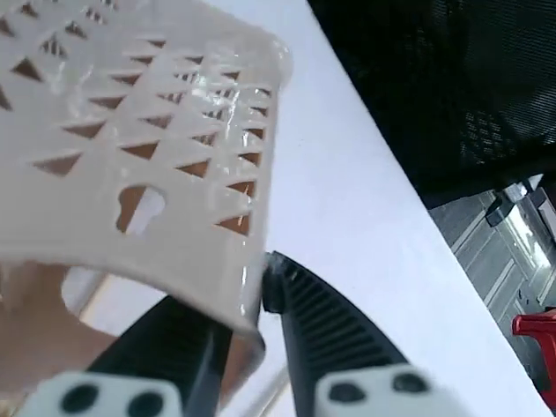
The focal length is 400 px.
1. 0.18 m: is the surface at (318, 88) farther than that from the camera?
Yes
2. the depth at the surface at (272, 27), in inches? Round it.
Roughly 13 in
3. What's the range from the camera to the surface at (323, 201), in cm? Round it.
Roughly 31 cm
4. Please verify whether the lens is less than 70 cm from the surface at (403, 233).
Yes
